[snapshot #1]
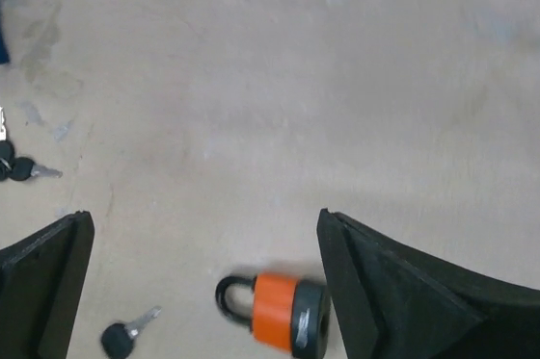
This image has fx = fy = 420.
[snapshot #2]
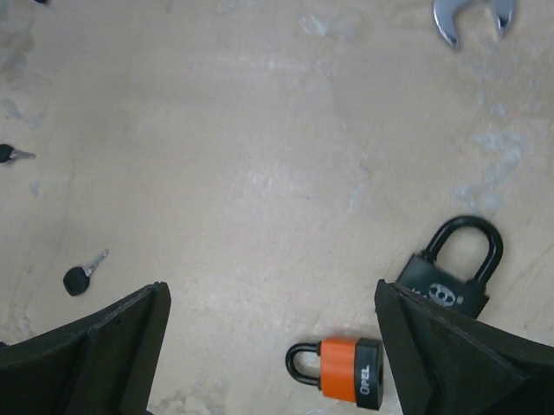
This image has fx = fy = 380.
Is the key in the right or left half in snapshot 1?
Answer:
left
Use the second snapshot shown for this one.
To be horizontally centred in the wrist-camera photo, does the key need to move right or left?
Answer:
right
